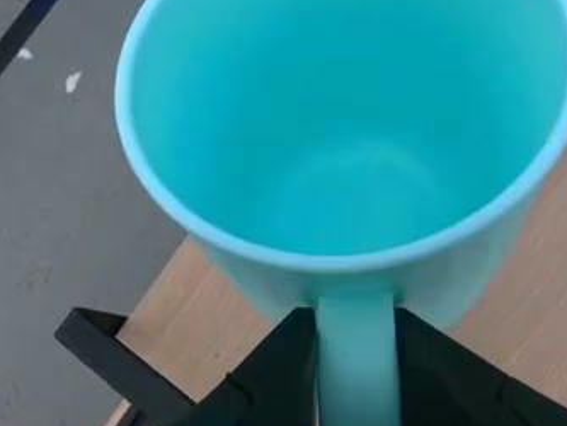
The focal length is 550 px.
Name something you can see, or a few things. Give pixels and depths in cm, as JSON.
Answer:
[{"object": "cyan mug", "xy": [348, 99], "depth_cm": 14.8}]

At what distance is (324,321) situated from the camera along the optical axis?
0.307 ft

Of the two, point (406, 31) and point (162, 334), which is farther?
point (162, 334)

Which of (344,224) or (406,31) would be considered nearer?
(406,31)

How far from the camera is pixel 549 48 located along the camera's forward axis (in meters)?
0.098

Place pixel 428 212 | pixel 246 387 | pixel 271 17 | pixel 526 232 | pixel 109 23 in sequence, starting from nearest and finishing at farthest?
pixel 246 387 < pixel 271 17 < pixel 428 212 < pixel 526 232 < pixel 109 23

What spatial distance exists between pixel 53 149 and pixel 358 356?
138.3cm

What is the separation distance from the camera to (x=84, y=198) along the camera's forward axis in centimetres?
129.4

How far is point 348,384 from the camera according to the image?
3.53 inches

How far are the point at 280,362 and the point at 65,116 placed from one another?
4.609 feet

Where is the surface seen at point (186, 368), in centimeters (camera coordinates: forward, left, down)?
(18.5, 3.3, 5.3)

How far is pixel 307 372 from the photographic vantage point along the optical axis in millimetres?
78

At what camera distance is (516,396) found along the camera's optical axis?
67 millimetres

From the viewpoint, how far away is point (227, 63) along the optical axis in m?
0.126

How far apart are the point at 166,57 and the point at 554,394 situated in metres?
0.146

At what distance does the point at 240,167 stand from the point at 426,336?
2.82 inches

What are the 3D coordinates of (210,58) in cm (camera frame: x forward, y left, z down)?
(12.1, 1.6, -3.3)

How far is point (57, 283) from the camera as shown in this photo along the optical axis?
49.29 inches
